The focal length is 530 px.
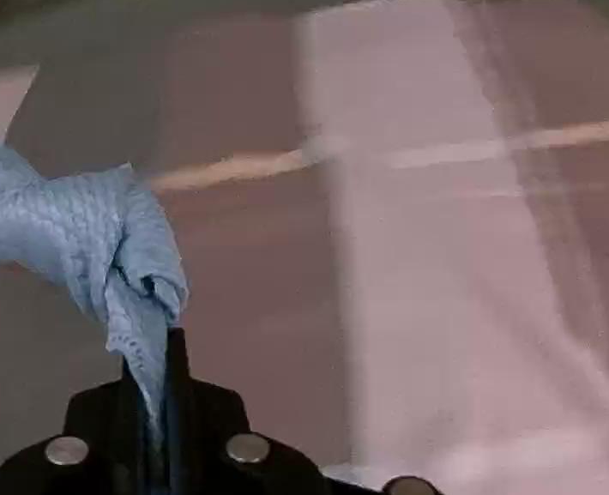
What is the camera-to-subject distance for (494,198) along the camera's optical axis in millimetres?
319

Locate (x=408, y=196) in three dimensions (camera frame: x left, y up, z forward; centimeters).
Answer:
(-6.6, 3.0, 32.6)

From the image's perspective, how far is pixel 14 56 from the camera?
509mm

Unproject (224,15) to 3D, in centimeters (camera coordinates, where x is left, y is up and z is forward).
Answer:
(7.1, 22.8, 48.4)

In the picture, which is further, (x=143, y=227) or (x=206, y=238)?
(x=206, y=238)

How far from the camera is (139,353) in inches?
4.15

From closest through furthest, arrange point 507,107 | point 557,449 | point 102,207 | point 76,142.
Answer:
point 102,207 → point 557,449 → point 507,107 → point 76,142

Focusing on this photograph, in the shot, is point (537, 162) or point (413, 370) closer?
point (413, 370)

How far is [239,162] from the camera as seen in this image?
0.361m

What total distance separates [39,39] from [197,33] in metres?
0.210

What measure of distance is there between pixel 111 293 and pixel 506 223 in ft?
0.844

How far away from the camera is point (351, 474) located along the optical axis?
9.26 inches

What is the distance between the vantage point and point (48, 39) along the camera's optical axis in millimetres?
517

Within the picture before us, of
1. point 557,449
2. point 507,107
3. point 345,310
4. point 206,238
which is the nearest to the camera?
point 557,449

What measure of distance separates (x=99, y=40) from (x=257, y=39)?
0.594 ft

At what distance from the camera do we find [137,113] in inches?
16.08

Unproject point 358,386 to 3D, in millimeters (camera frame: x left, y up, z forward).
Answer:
(-30, -69, 262)

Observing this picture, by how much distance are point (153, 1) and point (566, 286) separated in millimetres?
500

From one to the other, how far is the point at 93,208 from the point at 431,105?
306mm

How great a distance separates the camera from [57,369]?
279 millimetres

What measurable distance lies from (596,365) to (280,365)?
0.173 meters

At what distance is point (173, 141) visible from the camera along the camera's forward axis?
0.381 meters

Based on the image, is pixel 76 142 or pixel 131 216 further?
pixel 76 142
